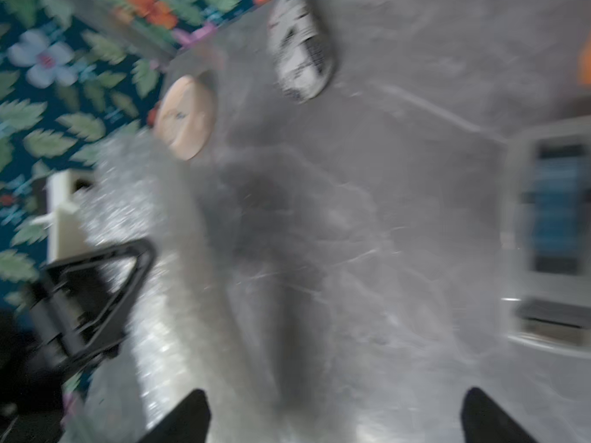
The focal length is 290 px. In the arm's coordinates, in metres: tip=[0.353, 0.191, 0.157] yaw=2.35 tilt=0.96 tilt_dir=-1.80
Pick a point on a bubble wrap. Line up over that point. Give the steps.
Bubble wrap: at (186, 345)
Spot straight below the gripper: (450, 370)
Error right in the picture ≈ -0.139 m
Error up in the picture ≈ 0.013 m
Picture right, in the arm's axes = (cos(yaw), sin(yaw)) = (cos(2.35), sin(2.35)) = (-0.703, 0.711)
Picture up, in the arm's axes = (-sin(yaw), cos(yaw)) = (-0.711, -0.703)
Move = error right × picture right + error up × picture up = -0.139 × (-0.703, 0.711) + 0.013 × (-0.711, -0.703) = (0.088, -0.108) m
Target = tip + move = (0.353, 0.191) + (0.088, -0.108) = (0.441, 0.083) m
Length of the move = √(0.088² + (-0.108)²) = 0.139 m
Lined up already (within 0.02 m)? 0.139 ≥ 0.02, so no
